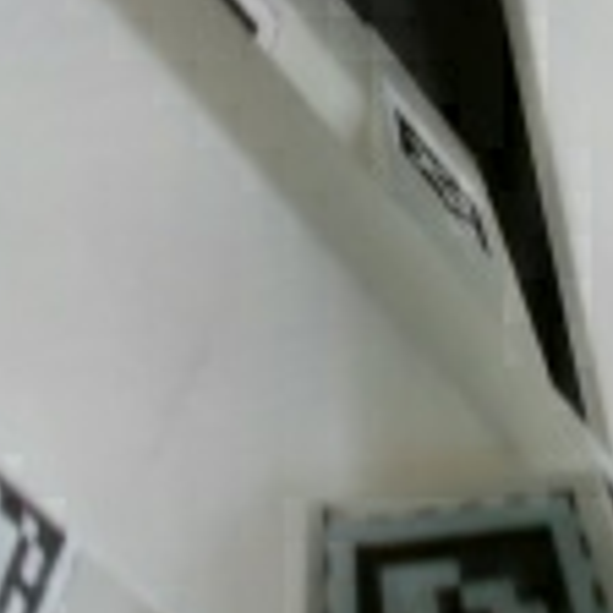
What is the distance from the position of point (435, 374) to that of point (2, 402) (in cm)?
4.6

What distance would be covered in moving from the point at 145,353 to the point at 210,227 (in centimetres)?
1.1

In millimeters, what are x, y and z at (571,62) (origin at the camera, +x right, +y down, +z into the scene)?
(49, -26, 157)

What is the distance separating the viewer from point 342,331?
0.309 feet

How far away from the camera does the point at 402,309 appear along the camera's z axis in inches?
3.86

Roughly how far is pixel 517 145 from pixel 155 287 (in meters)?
0.12

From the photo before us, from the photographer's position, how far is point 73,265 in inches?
3.67

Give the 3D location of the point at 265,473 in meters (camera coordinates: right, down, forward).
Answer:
(-0.004, 0.010, 0.097)

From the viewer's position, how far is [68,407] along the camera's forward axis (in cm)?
9.6

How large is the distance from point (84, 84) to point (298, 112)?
0.03m

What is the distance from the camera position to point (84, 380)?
9.6 cm

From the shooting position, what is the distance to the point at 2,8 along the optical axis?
0.09 m

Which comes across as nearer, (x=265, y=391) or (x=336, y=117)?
(x=265, y=391)

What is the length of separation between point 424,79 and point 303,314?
102 mm

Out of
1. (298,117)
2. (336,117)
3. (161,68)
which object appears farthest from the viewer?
(336,117)

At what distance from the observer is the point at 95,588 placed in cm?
17.8

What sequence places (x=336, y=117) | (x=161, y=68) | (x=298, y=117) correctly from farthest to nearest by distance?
(x=336, y=117), (x=298, y=117), (x=161, y=68)

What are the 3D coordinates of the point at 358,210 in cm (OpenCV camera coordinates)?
(0.6, -0.7, 10.6)

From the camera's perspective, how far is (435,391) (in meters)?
0.10

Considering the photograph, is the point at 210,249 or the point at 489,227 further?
the point at 489,227

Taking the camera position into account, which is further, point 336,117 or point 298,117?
point 336,117

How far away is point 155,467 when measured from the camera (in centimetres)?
9.7
